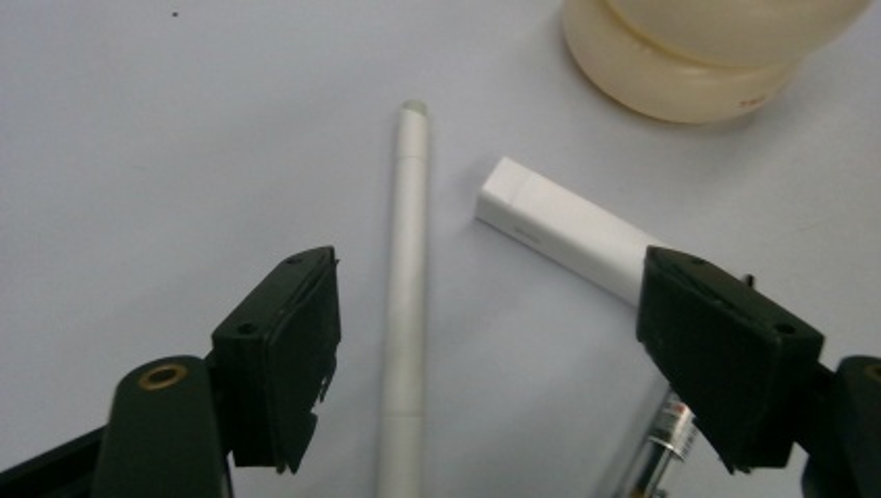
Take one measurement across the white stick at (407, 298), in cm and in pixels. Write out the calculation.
Actual size: about 1.2 cm
Edges: (390, 298), (425, 299)
Apparent size = sqrt((425 - 390)^2 + (299 - 298)^2) = 35 px
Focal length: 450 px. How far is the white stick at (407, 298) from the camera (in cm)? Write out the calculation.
Depth = focal length * actual size / apparent size = 450 * 1.2 / 35 = 15.4 cm
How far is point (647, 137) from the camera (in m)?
0.19
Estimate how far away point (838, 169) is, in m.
0.20
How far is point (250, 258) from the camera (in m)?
0.16
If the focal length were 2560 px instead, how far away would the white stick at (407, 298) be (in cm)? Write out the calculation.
Depth = focal length * actual size / apparent size = 2560 * 1.2 / 35 = 87.8 cm
